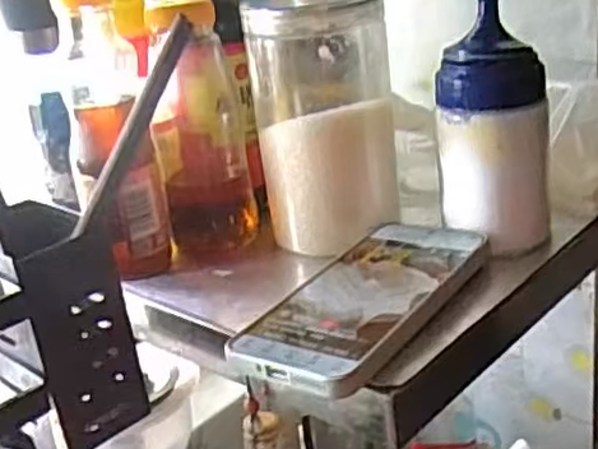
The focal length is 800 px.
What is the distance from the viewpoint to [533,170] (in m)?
0.450

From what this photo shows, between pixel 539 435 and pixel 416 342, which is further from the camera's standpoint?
pixel 539 435

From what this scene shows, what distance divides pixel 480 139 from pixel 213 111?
0.596ft

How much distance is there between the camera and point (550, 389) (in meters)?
0.732

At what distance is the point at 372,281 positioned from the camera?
41.8 centimetres

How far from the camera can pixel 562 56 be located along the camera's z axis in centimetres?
60.6

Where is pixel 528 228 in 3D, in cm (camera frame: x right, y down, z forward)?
(13.2, 0.3, 45.4)

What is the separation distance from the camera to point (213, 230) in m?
0.499

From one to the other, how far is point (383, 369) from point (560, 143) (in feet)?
0.770

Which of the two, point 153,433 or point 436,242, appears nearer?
point 436,242

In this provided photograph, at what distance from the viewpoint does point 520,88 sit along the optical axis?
0.437 metres

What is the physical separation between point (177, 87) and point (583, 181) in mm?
274

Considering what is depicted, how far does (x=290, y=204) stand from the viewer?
0.486m

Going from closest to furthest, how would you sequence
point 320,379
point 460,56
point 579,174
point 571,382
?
point 320,379
point 460,56
point 579,174
point 571,382

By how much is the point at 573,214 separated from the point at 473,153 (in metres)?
0.093

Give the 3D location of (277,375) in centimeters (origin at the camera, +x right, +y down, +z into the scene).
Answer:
(-1.0, 6.8, 36.1)

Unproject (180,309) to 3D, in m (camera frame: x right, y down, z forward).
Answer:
(-0.064, 0.046, 0.438)

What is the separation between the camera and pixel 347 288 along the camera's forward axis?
415mm

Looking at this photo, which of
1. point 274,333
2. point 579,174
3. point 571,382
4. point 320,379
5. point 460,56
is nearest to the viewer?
point 320,379

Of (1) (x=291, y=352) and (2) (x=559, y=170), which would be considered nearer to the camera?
(1) (x=291, y=352)

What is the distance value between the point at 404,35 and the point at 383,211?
11.18 inches

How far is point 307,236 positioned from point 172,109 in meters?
0.135

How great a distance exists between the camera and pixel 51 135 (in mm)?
520
